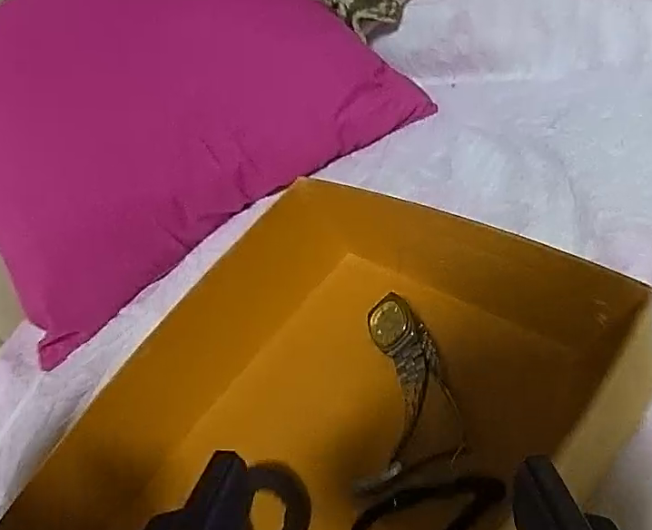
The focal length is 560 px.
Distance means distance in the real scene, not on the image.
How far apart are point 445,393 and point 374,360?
4.4 cm

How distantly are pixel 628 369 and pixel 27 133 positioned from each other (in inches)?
17.59

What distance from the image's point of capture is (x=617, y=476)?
0.569 ft

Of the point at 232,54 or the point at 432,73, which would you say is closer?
the point at 232,54

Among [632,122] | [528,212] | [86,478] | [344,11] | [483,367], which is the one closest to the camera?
[483,367]

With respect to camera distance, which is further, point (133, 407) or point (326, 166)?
point (326, 166)

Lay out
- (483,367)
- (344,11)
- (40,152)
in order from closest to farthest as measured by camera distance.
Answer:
1. (483,367)
2. (40,152)
3. (344,11)

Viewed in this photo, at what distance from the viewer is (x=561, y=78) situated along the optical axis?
0.403 meters

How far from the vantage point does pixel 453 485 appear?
198 millimetres

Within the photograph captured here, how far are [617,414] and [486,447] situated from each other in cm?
6.2

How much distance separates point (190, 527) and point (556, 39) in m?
0.470

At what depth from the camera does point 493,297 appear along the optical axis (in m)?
0.238

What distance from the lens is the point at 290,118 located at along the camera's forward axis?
1.380ft

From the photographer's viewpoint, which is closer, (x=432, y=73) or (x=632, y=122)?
(x=632, y=122)

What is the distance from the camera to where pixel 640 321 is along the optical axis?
0.145 meters

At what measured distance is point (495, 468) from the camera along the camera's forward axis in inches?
7.70

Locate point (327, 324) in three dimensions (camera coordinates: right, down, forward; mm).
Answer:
(1, 32, 298)

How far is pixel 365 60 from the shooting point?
0.448 meters

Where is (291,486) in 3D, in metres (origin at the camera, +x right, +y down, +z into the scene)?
(-0.016, 0.096, 0.229)

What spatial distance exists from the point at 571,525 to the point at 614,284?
0.349ft

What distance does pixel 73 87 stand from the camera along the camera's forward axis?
0.411 metres

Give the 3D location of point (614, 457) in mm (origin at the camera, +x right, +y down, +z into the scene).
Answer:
(103, 68, 172)
